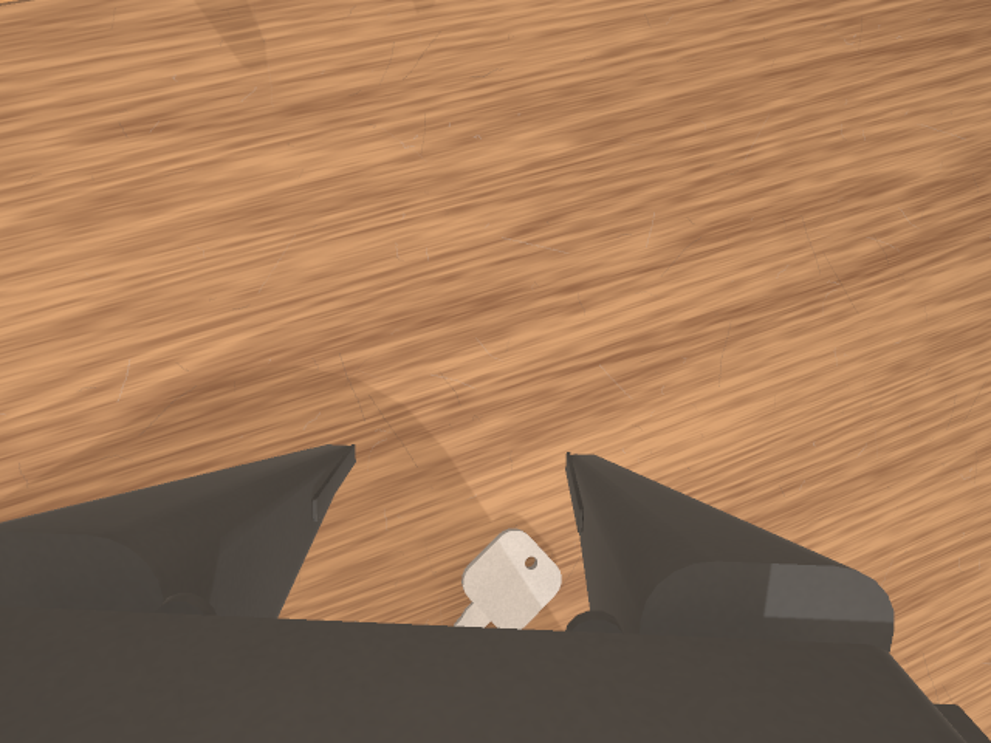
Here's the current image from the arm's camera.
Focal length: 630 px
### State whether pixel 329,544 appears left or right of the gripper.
Left.

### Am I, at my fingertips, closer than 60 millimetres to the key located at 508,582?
No.

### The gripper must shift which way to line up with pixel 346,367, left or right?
Left.

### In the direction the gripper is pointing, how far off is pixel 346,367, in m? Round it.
About 0.06 metres.

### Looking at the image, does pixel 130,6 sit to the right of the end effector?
No.

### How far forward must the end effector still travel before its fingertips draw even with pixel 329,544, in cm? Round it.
About 4 centimetres.

